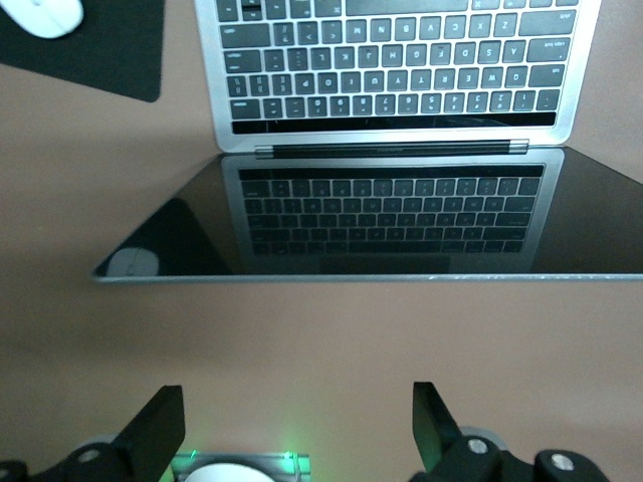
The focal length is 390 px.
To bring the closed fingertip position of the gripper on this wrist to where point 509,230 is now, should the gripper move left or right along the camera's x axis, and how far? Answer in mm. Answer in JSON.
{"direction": "right", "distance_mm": 116}

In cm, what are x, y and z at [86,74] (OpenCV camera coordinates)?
(-20.3, -14.5, 32.9)

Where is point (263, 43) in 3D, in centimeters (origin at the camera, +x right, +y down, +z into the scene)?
(-4.8, -16.0, 30.7)

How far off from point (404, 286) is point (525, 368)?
0.180m

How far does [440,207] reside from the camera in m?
0.250

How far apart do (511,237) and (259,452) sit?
0.461 m

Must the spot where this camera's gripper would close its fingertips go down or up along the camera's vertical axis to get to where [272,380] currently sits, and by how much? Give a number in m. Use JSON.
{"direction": "down", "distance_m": 0.100}

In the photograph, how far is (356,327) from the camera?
427mm

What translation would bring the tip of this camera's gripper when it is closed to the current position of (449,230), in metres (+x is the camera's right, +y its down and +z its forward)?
(0.083, -0.071, 0.062)

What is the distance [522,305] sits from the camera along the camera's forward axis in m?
0.405

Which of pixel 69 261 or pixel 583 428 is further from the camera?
pixel 583 428

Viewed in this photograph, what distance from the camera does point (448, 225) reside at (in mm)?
230

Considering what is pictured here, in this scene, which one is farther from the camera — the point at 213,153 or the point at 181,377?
the point at 181,377

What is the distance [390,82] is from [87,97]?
261mm

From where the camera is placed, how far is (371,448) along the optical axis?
508 millimetres

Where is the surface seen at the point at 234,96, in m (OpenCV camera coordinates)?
(-0.076, -0.125, 0.327)

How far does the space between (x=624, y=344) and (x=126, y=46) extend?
569 mm

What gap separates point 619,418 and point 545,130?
1.229 feet

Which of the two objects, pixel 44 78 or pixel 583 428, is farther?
pixel 583 428

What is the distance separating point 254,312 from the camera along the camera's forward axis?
1.398 feet

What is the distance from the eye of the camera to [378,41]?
0.302m

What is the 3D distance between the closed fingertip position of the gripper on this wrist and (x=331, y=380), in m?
0.314

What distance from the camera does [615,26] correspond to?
0.295 metres

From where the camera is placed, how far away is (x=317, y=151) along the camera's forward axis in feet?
1.127

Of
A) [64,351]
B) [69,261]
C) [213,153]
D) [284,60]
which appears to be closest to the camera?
[284,60]

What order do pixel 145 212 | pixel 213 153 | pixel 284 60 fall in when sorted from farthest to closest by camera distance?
pixel 145 212 → pixel 213 153 → pixel 284 60

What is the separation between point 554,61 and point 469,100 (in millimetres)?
68
